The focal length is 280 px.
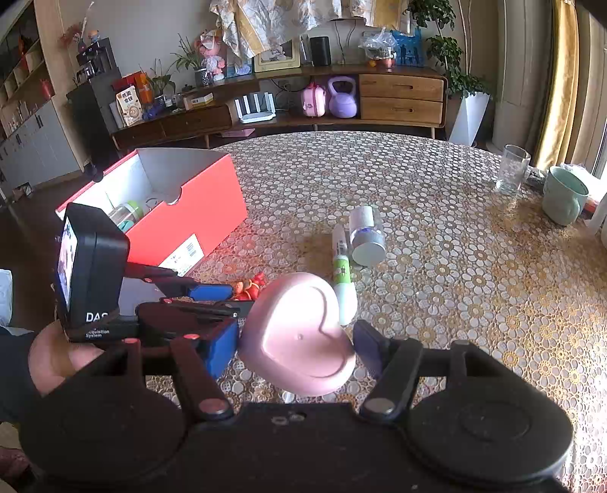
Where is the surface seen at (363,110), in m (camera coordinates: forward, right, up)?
(1.492, 0.388, 0.882)

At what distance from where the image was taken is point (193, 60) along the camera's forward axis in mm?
1557

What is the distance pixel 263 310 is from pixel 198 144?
2.213 metres

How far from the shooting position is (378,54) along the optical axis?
51.29 inches

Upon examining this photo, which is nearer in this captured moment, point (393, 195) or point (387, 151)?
point (393, 195)

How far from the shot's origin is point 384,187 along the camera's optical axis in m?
0.436

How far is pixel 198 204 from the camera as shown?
332 mm

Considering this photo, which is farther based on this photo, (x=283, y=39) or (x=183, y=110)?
(x=183, y=110)

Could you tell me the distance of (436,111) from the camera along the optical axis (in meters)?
1.366

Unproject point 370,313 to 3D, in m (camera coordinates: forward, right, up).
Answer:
(0.282, 0.074, -0.056)

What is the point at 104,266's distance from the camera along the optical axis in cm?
13.6

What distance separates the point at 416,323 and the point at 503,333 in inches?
4.03

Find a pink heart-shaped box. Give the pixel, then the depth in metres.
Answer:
(300,322), 0.129 metres

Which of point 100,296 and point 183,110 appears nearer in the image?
point 100,296

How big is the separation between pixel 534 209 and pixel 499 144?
59.58 inches

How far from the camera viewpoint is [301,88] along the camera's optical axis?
1.745 meters

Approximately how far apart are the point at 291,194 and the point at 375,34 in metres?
1.538

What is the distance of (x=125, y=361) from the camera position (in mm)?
73
